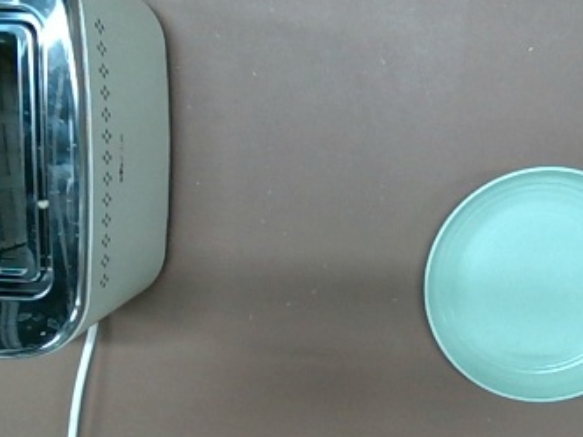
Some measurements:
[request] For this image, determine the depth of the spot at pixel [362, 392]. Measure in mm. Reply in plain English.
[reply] 592 millimetres or so.
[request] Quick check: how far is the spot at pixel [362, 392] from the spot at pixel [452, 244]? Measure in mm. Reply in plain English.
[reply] 154 millimetres or so.
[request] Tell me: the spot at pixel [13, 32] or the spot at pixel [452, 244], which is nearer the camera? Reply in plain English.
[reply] It's the spot at pixel [13, 32].
